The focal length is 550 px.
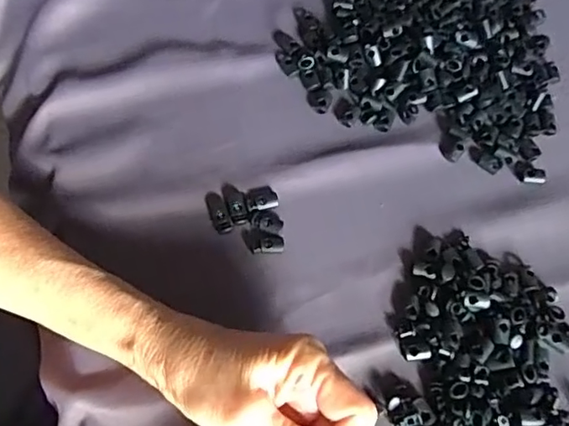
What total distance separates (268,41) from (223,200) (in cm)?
12.9

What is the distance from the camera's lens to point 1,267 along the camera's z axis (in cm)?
29.3

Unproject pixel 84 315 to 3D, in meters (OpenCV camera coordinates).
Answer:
(-0.104, 0.053, 0.285)

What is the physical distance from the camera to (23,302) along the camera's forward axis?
299 mm

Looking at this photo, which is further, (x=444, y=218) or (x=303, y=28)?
(x=303, y=28)

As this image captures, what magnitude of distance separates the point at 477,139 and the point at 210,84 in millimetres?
187

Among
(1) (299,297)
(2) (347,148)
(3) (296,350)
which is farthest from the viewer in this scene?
(2) (347,148)

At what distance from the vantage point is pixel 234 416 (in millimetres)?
248

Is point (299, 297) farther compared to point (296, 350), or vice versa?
point (299, 297)

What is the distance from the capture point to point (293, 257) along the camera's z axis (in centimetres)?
34.6

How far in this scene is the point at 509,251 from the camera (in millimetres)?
355

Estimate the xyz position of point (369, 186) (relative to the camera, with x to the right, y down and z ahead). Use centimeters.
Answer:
(5.5, -1.7, 36.4)

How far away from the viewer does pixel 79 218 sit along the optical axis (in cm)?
34.1

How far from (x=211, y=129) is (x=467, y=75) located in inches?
7.13

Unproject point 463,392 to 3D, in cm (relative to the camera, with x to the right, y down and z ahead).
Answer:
(9.8, 9.9, 31.3)

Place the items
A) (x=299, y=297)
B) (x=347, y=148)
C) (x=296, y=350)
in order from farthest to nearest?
1. (x=347, y=148)
2. (x=299, y=297)
3. (x=296, y=350)

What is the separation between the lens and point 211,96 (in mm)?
385

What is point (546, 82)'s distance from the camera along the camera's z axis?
1.294 ft

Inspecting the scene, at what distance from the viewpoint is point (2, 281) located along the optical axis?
297mm

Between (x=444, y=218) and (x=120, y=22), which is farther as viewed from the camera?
(x=120, y=22)

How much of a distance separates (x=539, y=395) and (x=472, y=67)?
21.7 cm

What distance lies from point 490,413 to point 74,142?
30.5 cm

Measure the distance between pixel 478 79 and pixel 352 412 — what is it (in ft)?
0.820
